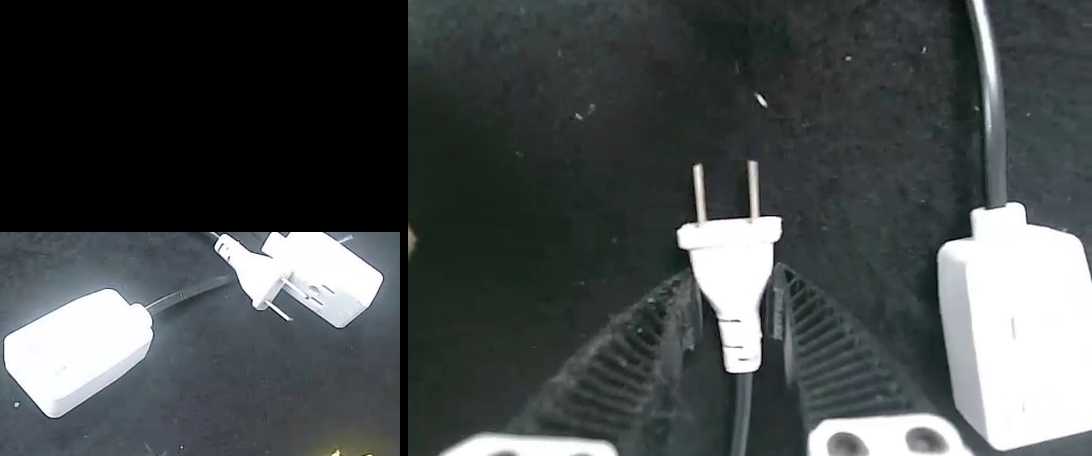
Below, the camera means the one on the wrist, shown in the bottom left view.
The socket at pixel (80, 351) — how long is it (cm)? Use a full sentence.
Based on the photo, the length of the socket at pixel (80, 351) is estimated at 5.5 cm.
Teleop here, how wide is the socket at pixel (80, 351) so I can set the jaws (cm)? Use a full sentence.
A gripper closing on the socket at pixel (80, 351) needs an opening of about 3.3 cm.
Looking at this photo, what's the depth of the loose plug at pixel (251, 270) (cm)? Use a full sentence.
From the lens, the loose plug at pixel (251, 270) is about 21.9 cm away.
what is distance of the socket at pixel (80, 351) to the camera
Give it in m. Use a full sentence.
The socket at pixel (80, 351) lies at roughly 0.173 m from the camera.
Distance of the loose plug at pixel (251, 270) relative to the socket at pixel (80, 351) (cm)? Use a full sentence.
The estimated distance from the loose plug at pixel (251, 270) to the socket at pixel (80, 351) is 9.0 cm.
